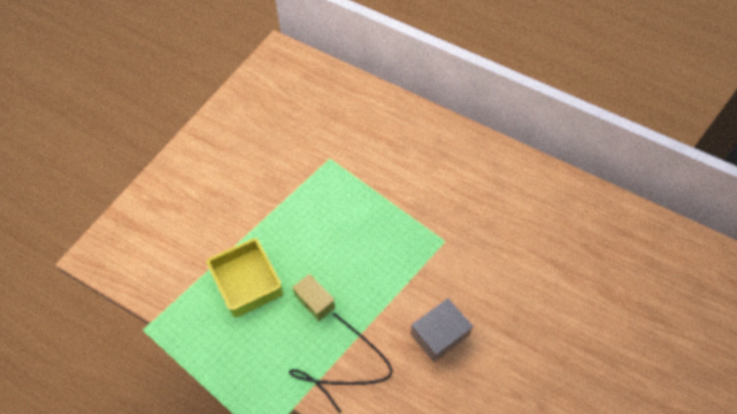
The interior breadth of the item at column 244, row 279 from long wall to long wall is 0.082 meters.
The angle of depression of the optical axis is 58 degrees.
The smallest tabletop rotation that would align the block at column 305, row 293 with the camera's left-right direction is 48 degrees.
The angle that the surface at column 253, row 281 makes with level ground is 0 degrees.
